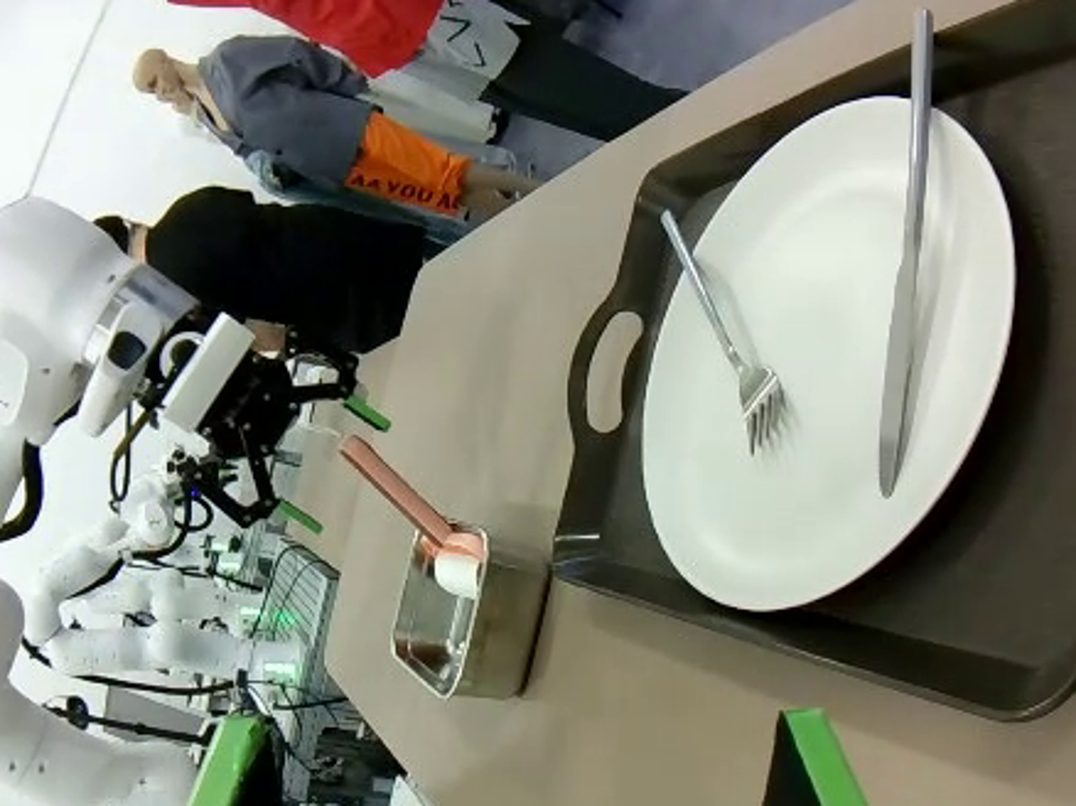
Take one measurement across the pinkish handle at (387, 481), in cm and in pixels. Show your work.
True span ≈ 10.7 cm
Endpoints: (345, 441), (446, 538)
Apparent span = √((446 - 345)² + (538 - 441)²) = 140 px
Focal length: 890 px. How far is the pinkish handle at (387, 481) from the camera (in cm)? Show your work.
Distance = focal length × true span / apparent span = 890 × 10.7 / 140 = 68.0 cm
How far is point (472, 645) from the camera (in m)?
0.606
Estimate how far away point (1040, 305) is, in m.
0.306
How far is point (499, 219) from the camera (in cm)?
96.4
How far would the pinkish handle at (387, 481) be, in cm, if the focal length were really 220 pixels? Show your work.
Distance = focal length × true span / apparent span = 220 × 10.7 / 140 = 16.8 cm
